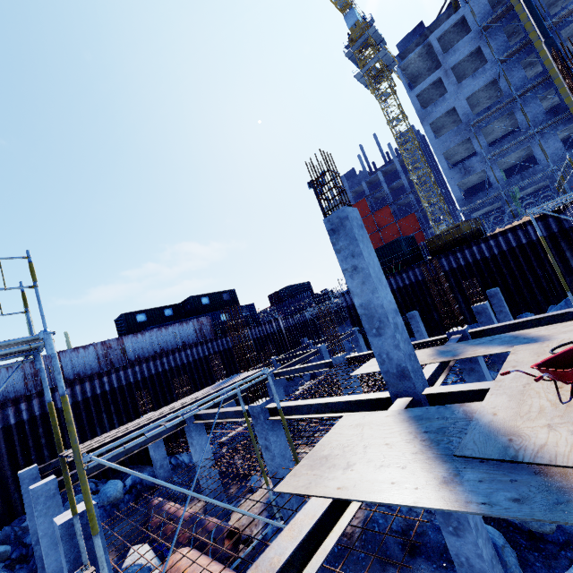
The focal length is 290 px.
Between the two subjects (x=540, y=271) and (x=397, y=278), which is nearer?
(x=540, y=271)

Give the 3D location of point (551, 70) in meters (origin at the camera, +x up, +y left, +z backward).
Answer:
(19.04, -23.30, -25.23)

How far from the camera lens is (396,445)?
4.12m

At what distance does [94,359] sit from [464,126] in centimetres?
4225

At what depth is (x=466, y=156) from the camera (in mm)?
38594

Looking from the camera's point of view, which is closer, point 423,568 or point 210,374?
point 423,568

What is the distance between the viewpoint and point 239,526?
11.1m

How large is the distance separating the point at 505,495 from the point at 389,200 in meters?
65.8

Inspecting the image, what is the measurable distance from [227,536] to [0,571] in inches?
376

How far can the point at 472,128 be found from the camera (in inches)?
1180

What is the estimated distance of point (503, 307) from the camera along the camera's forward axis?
16.7 m

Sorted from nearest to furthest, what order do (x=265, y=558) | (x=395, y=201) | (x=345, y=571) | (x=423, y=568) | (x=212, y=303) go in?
(x=265, y=558)
(x=423, y=568)
(x=345, y=571)
(x=212, y=303)
(x=395, y=201)

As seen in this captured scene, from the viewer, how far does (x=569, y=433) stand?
3.04 metres

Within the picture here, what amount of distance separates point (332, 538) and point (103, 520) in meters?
15.7

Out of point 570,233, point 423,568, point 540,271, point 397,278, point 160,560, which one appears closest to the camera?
point 423,568

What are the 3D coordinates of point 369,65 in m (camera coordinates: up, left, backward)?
(36.66, -13.76, -47.59)

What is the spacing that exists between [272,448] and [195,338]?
64.3 ft

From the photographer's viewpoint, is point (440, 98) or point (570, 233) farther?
point (440, 98)

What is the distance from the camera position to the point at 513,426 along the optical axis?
138 inches

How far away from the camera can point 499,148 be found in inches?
1185

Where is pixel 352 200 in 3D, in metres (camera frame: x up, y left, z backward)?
(20.30, -15.46, -67.31)

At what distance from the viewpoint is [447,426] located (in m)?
4.14

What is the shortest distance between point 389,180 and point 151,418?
2773 inches
